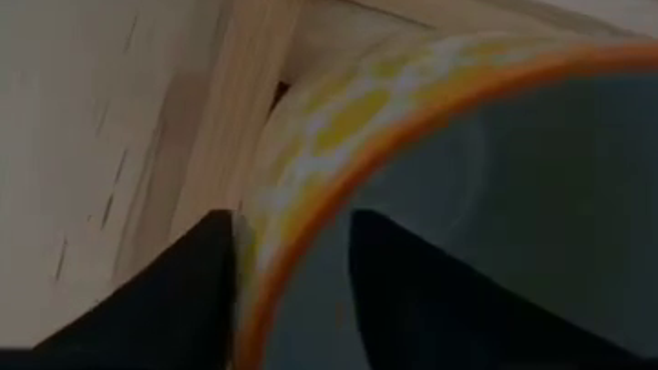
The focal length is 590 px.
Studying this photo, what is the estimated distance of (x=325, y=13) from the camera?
16.0 cm

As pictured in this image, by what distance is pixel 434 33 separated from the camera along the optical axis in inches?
6.51

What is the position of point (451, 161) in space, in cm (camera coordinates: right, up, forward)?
(3.1, 0.6, 15.8)

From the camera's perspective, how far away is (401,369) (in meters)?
0.087

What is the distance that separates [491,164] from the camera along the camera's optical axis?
0.156m

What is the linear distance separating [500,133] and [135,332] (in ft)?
0.370

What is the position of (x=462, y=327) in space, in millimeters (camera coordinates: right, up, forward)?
(14, -16, 69)

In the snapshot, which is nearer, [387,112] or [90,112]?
[387,112]

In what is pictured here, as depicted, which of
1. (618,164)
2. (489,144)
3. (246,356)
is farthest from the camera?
(489,144)

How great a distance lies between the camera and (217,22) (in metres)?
0.158

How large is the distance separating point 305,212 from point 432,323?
0.067 feet

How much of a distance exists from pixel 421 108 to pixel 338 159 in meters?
0.012

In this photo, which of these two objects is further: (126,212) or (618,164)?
(126,212)

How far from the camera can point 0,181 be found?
0.162m

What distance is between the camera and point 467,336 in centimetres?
6.8

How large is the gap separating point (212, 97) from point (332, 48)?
3.6 centimetres

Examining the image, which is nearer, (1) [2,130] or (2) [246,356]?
(2) [246,356]

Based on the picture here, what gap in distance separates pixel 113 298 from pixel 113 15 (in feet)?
0.354

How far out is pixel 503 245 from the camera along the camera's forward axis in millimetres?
160

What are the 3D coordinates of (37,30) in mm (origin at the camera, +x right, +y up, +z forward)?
(-80, 42, 151)

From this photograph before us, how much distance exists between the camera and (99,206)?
6.68 inches

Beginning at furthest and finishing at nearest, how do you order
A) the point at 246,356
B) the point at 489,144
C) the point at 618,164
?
the point at 489,144, the point at 618,164, the point at 246,356
